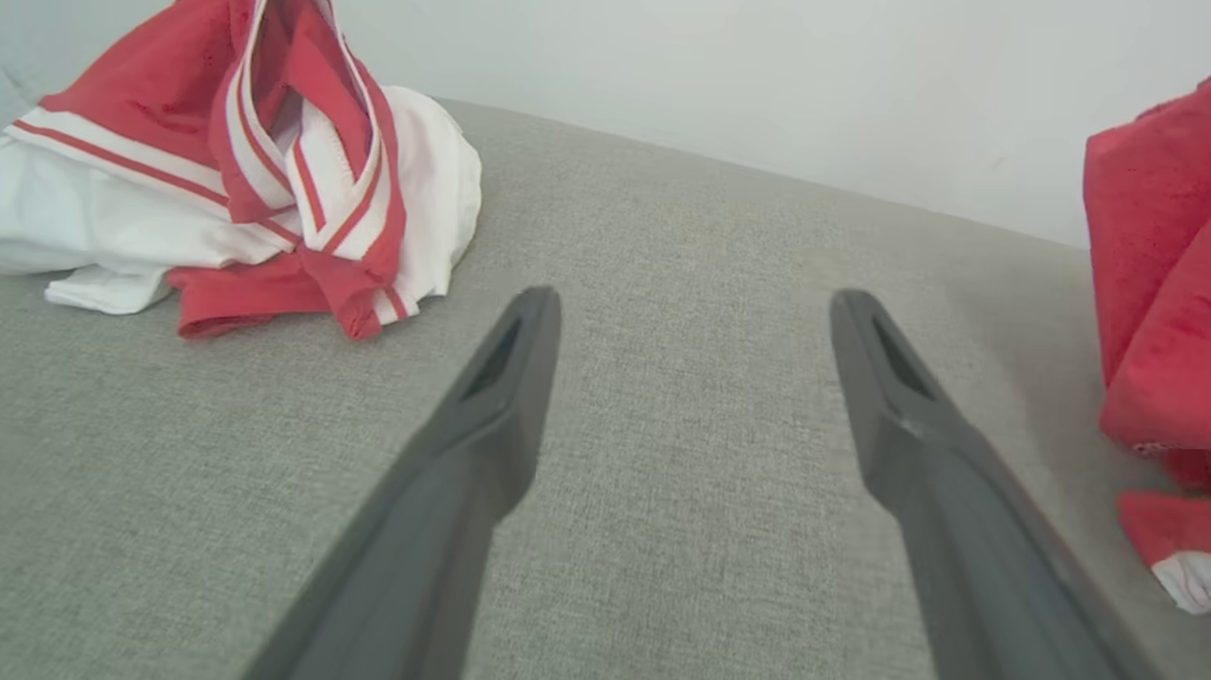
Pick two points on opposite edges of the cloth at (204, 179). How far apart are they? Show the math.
Physical span ~ 12.8 cm
Endpoints: (102, 54), (310, 310)
Apparent span = sqrt((310 - 102)**2 + (310 - 54)**2) = 330 px
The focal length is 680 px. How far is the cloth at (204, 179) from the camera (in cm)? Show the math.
Depth = focal length * physical span / apparent span = 680 * 12.8 / 330 = 26.4 cm
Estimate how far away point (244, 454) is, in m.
0.216
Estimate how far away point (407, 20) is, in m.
0.642
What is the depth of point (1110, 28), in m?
0.576
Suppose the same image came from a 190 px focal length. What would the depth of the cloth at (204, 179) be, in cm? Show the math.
Depth = focal length * physical span / apparent span = 190 * 12.8 / 330 = 7.4 cm
